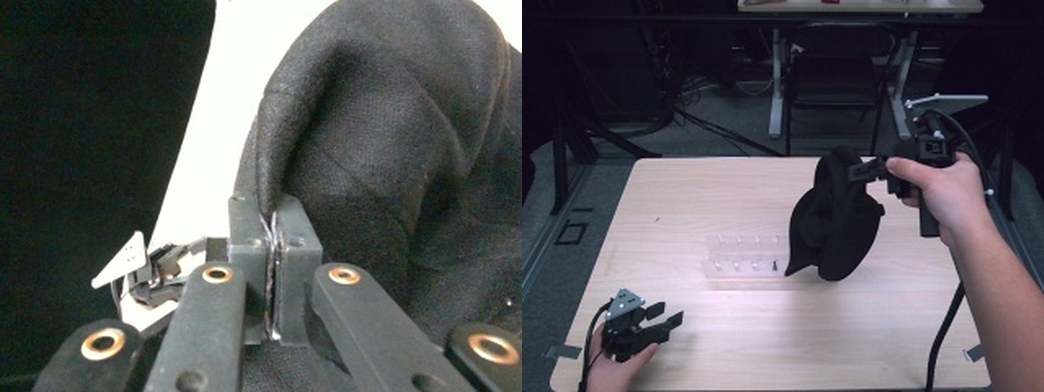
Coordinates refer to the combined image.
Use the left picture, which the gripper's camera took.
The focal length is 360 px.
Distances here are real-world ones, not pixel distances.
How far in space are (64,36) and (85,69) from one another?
0.10m

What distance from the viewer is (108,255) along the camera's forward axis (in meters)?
1.33

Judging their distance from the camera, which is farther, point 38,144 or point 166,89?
point 166,89

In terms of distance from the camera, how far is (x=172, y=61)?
1.25 meters

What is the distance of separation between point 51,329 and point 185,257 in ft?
3.50

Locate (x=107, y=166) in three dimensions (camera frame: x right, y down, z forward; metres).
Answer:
(-0.546, -0.107, 1.205)

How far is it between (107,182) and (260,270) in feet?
4.17

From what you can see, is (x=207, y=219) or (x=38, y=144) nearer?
(x=207, y=219)

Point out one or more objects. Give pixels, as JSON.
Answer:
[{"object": "black cloth", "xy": [406, 148]}]

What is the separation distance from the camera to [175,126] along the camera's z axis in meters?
1.35

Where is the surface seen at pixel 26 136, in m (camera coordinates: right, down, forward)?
(-0.708, -0.181, 1.005)

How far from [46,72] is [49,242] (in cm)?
55.8

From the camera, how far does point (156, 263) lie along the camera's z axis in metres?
0.51

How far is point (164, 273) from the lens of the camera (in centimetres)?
50.9

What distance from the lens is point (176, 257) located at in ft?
1.74

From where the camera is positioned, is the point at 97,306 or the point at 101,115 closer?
the point at 101,115

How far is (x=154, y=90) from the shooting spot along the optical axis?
48.85 inches

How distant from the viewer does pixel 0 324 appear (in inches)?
44.36
